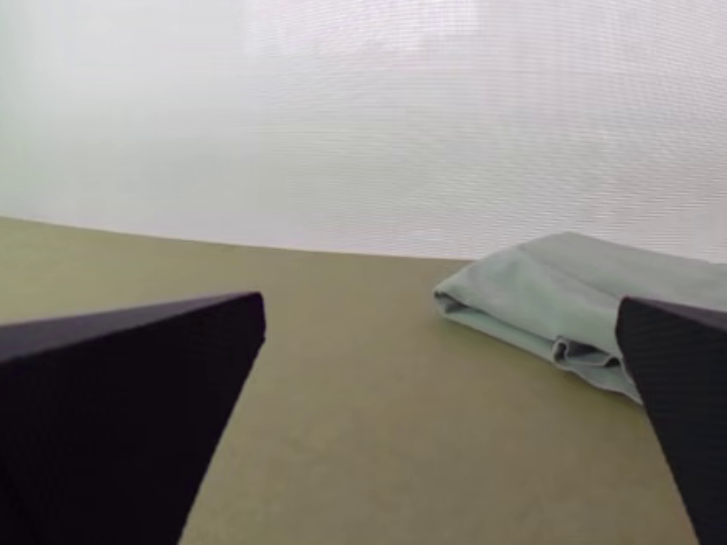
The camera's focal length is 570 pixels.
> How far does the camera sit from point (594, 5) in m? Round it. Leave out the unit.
0.48
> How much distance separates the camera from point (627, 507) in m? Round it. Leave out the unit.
0.24
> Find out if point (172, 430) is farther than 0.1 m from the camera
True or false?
False
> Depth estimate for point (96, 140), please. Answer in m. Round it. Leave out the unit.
0.69
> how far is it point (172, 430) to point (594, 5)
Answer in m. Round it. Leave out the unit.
0.56
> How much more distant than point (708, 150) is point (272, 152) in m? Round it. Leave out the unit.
0.12
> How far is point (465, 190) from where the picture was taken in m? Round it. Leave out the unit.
0.58
